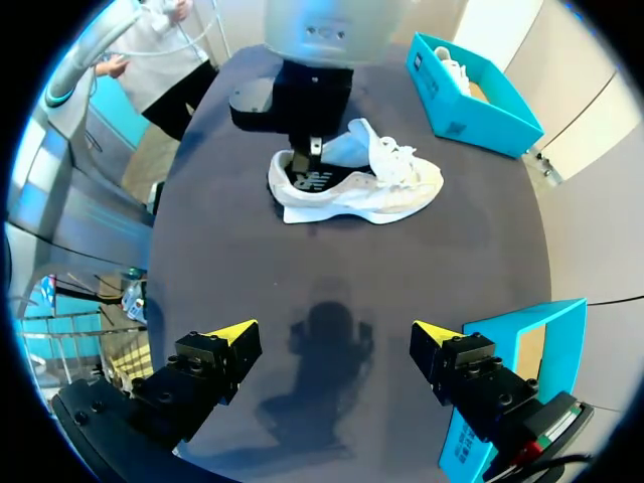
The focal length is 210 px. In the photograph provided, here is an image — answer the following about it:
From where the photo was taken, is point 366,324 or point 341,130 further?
point 341,130

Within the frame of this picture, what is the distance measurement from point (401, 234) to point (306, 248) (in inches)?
6.43

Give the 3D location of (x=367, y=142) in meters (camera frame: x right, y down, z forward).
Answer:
(0.043, -0.142, 0.258)

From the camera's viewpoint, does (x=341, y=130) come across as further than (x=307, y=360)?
Yes

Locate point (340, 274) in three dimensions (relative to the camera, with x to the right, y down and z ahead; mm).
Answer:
(8, 42, 337)

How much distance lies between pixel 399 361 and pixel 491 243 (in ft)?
0.973

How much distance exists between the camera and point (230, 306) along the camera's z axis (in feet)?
1.054

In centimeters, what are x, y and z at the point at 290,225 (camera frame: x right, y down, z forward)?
(-7.7, -3.7, 35.3)

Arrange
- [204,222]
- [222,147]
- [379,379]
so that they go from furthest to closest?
[222,147], [204,222], [379,379]

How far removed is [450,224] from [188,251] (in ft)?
1.654

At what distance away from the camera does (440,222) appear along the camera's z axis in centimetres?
35.8

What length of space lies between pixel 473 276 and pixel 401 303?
156 millimetres

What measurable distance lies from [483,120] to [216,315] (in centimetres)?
66.1

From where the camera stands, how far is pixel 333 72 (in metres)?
0.127

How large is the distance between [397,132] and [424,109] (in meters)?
0.138

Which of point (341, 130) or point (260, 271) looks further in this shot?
point (341, 130)

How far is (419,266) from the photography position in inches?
13.42

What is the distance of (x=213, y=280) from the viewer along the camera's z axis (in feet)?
1.082

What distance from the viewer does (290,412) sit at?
282 mm

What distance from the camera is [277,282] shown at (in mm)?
332

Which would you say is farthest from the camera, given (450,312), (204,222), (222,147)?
(222,147)

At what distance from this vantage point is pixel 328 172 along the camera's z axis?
0.317m

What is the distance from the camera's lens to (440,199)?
1.208 feet
